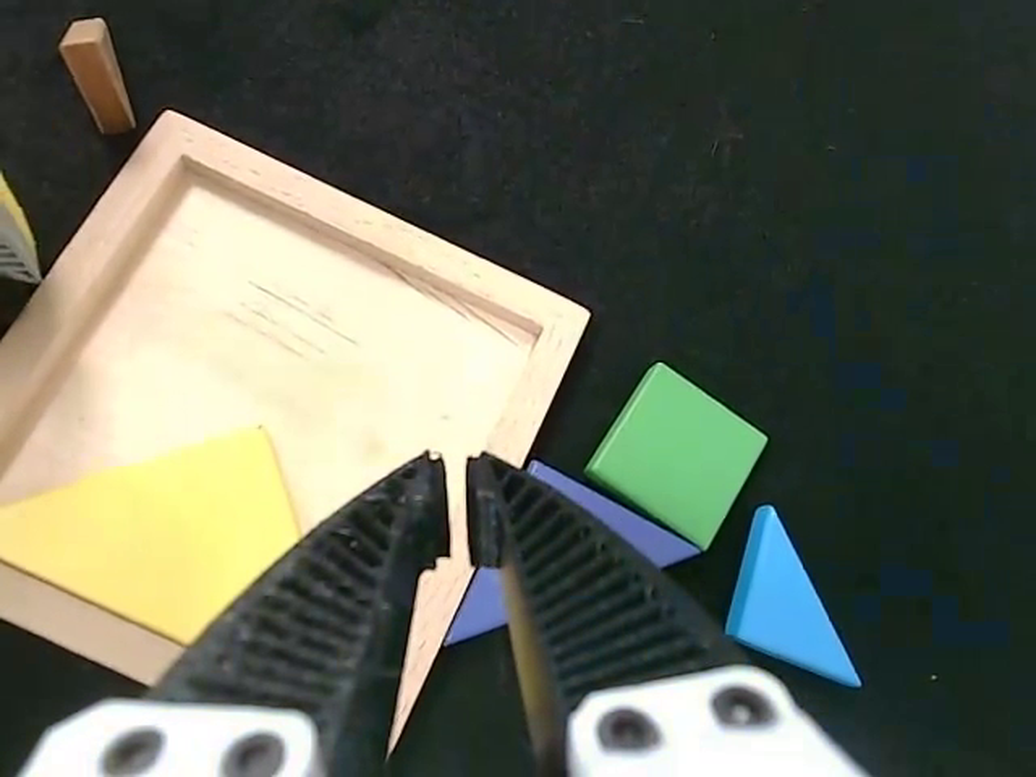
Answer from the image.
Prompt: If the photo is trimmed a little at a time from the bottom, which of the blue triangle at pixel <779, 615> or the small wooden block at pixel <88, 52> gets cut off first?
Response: the blue triangle

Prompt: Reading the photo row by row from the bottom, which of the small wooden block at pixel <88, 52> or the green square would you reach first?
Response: the green square

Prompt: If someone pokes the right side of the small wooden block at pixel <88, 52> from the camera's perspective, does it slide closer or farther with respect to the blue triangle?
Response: farther

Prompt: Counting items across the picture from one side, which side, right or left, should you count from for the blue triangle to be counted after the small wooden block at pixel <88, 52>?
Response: left

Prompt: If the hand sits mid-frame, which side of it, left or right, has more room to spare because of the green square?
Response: left

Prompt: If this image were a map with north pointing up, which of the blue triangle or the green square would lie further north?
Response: the green square

